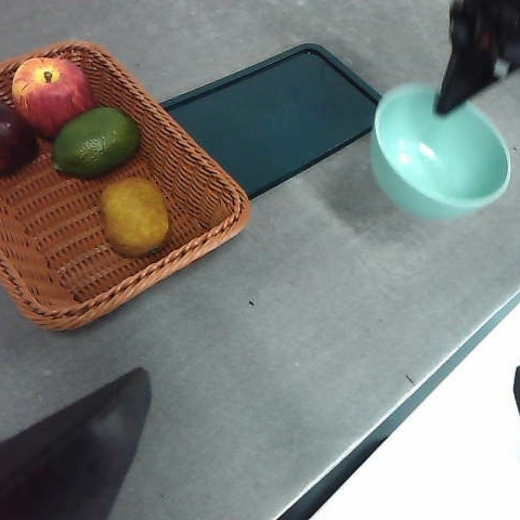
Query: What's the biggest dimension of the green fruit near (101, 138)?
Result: It measures roughly 83 mm.
